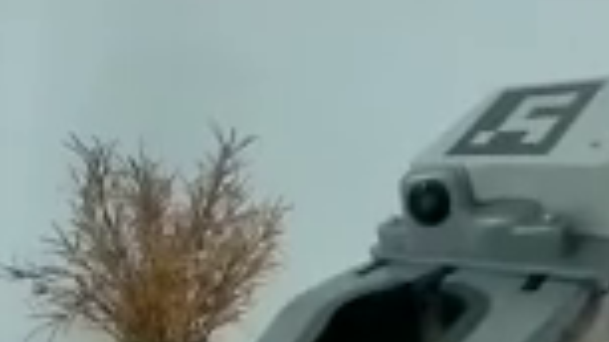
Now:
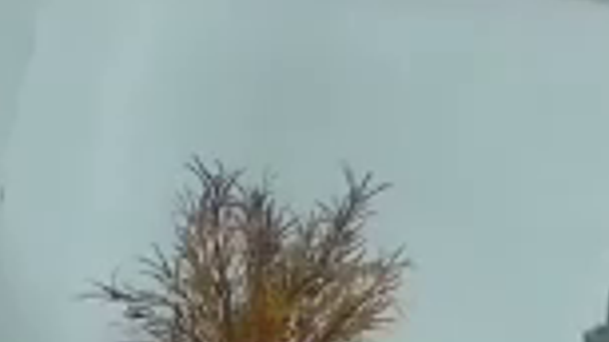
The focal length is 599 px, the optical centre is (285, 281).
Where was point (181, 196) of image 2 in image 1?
[69, 174]
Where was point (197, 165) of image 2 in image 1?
[74, 142]
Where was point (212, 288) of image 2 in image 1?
[110, 255]
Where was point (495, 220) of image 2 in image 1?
[380, 160]
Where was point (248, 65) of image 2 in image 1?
[130, 44]
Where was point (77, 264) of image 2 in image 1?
out of view
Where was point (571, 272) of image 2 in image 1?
hidden
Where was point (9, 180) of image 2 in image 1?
out of view
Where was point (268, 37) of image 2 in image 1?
[146, 14]
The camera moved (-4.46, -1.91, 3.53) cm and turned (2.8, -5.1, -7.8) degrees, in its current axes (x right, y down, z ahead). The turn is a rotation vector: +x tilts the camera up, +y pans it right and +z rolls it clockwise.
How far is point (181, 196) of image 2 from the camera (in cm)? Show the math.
In image 1: (69, 174)
Lens distortion: too large to triangulate
Depth ≈ 67.7 cm
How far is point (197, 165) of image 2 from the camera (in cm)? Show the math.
In image 1: (74, 142)
Lens distortion: too large to triangulate
Depth ≈ 67.7 cm
